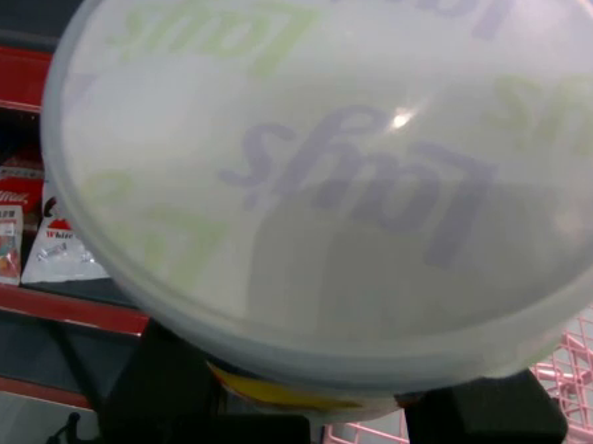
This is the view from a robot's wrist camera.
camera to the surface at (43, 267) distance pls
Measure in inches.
24.4 in.
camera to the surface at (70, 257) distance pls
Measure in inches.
24.6 in.
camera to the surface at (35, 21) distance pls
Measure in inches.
11.3 in.
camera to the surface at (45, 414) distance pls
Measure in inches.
36.9 in.
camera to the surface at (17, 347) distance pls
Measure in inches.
37.0 in.
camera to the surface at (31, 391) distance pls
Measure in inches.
36.4 in.
